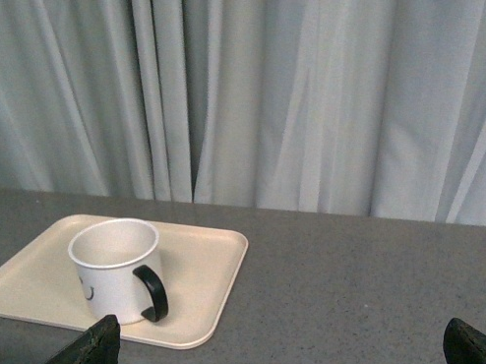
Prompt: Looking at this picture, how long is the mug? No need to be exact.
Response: Roughly 0.12 m.

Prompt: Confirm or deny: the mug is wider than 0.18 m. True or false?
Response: False.

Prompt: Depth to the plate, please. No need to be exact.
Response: Roughly 0.52 m.

